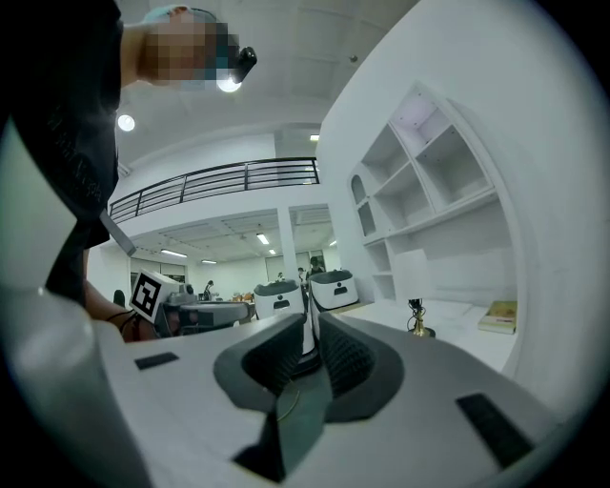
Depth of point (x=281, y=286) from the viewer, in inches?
57.4 in
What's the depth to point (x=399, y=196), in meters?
0.966 m
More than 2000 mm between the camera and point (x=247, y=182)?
yes
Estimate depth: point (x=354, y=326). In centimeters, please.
8.0 cm
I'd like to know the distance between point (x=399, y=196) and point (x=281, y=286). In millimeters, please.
1361 mm
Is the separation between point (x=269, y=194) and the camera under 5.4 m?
yes
